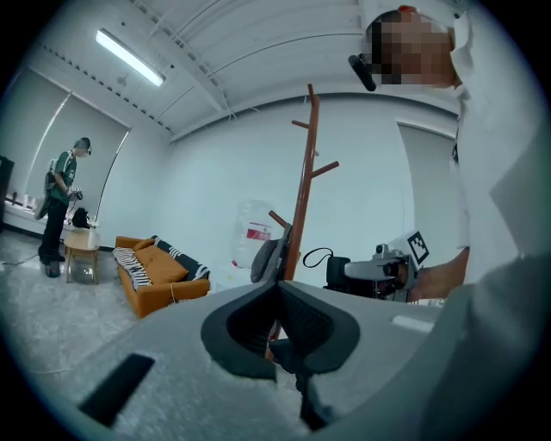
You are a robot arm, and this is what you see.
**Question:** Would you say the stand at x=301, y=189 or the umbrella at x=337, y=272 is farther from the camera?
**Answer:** The stand.

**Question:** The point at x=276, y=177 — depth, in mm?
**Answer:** 1187 millimeters.

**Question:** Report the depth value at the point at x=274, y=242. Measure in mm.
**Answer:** 363 millimeters.

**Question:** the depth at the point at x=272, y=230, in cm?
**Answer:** 89 centimeters.

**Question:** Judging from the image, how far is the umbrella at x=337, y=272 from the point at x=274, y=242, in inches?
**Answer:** 8 inches.

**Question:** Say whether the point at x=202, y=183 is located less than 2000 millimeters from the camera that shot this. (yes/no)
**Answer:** Yes.

